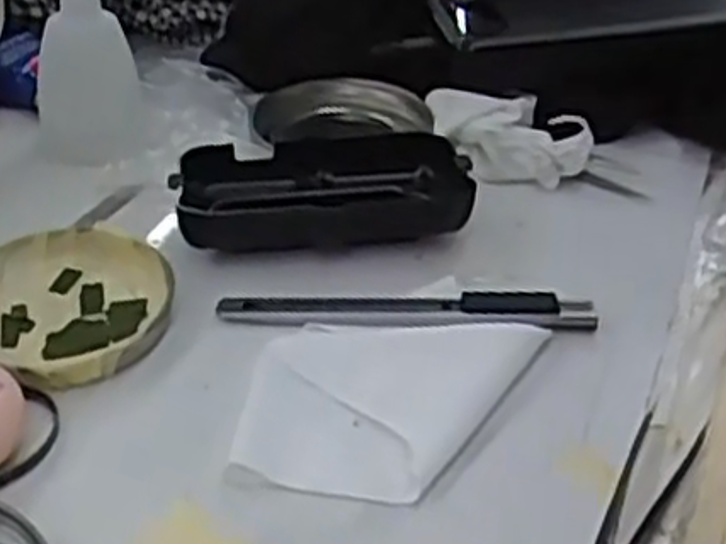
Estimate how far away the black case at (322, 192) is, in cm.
44.9
